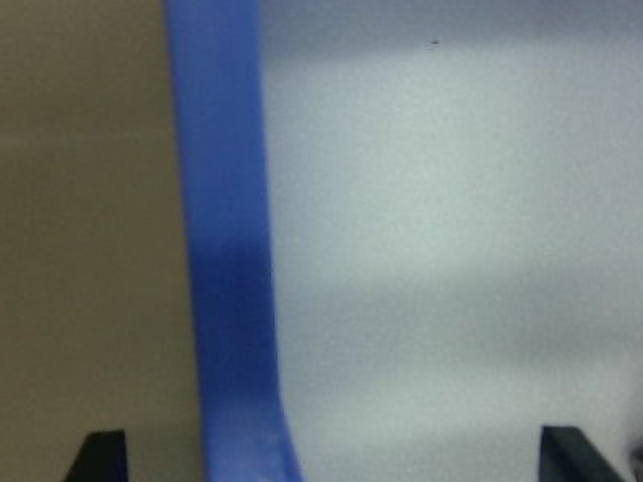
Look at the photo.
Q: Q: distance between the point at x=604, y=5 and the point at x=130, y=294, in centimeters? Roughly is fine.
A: 17 centimetres
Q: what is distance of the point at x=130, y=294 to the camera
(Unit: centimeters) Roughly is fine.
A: 24 centimetres
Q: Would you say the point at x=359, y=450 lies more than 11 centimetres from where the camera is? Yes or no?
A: yes
